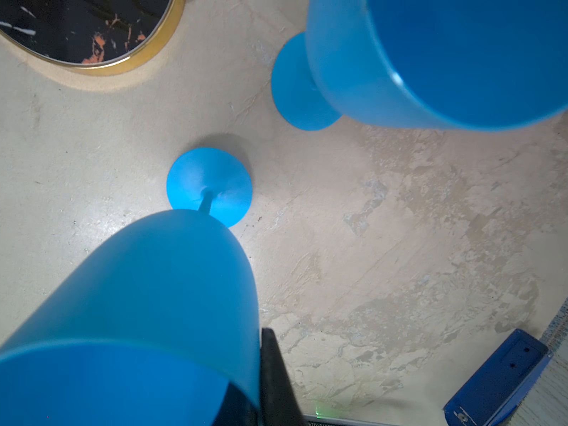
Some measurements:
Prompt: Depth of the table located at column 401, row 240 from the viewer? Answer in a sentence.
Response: From the viewpoint of this photo, the table located at column 401, row 240 is 279 mm away.

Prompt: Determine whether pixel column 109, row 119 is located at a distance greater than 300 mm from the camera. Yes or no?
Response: no

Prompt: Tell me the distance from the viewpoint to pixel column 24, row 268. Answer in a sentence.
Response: Pixel column 24, row 268 appears at a camera distance of 204 mm.

